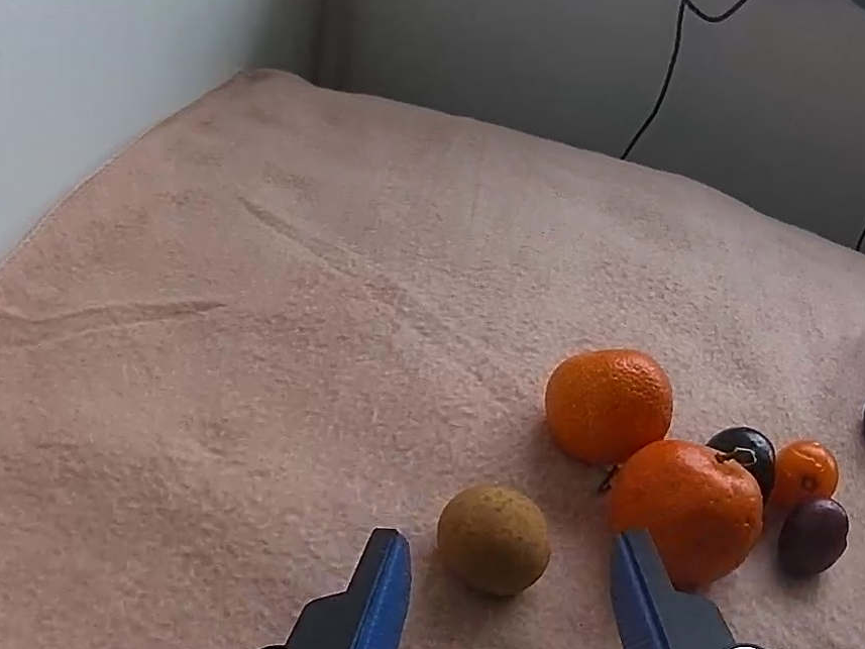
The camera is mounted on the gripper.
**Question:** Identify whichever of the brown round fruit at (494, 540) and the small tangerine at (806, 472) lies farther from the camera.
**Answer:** the small tangerine

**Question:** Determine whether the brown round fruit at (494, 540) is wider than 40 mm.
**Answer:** no

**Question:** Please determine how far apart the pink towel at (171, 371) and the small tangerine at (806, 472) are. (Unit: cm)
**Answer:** 20 cm

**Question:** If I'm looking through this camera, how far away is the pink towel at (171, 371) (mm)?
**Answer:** 163 mm

